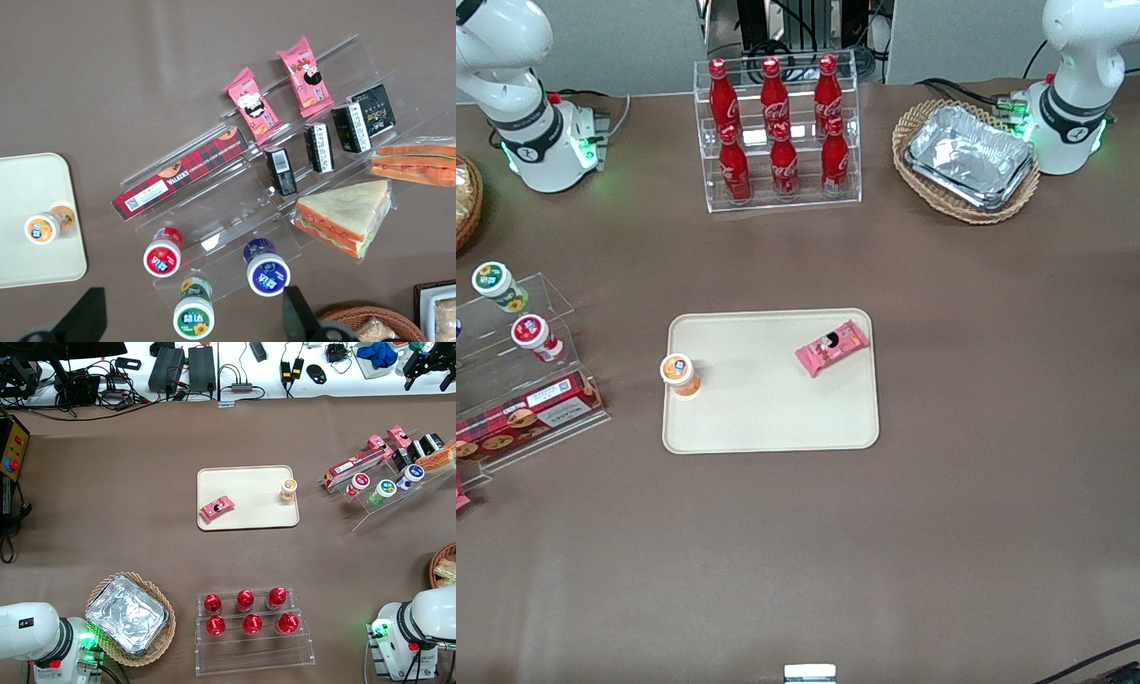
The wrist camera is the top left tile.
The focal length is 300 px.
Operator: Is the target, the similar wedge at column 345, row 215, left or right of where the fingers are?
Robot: right
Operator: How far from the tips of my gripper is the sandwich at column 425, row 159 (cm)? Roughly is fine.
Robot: 36
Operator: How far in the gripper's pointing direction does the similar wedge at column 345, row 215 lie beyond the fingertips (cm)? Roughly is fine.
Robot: 23
